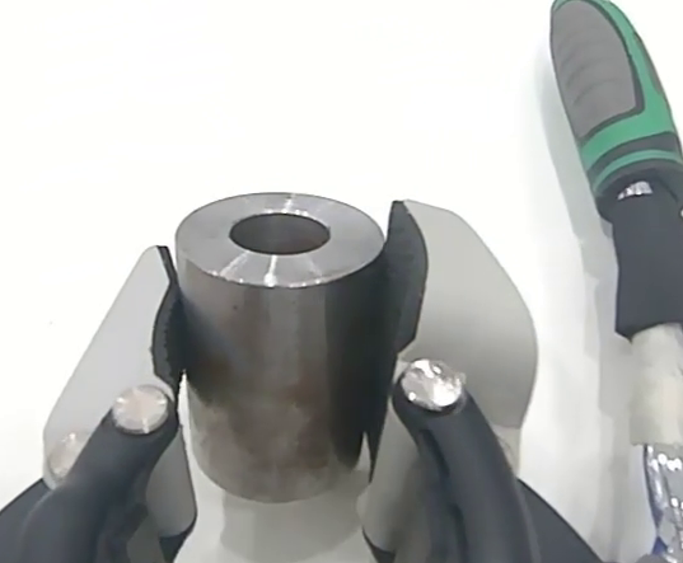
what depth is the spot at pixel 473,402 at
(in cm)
I'd say 8.5 cm.
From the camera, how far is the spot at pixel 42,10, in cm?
That's 25.8 cm.
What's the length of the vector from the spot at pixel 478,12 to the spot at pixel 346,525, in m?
About 0.173 m.
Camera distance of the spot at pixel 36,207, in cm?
Looks like 19.5 cm.
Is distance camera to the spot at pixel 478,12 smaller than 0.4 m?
yep
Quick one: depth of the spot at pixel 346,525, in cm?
13.5 cm or so.
